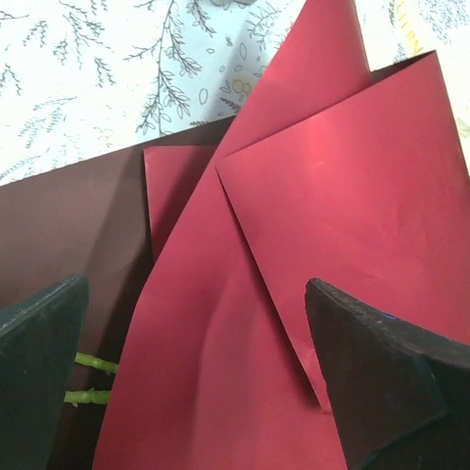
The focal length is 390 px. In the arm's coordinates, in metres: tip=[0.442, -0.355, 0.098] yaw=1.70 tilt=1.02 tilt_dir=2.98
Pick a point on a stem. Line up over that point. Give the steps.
Stem: at (83, 359)
Where the gripper would land: (175, 283)
Gap right in the image: about -0.031 m
Gap up in the image: about -0.040 m
Image right, in the arm's axes = (cos(yaw), sin(yaw)) = (cos(1.70), sin(1.70)) = (-0.129, 0.992)
Image up, in the arm's axes = (-sin(yaw), cos(yaw)) = (-0.992, -0.129)
Move = gap right * image right + gap up * image up = -0.031 * (-0.129, 0.992) + (-0.040) * (-0.992, -0.129) = (0.044, -0.026) m
New position = tip + move = (0.442, -0.355) + (0.044, -0.026) = (0.486, -0.381) m
Distance to move = sqrt(0.044^2 + (-0.026)^2) = 0.051 m
Lined up already (within 0.02 m)? 0.051 >= 0.02, so no
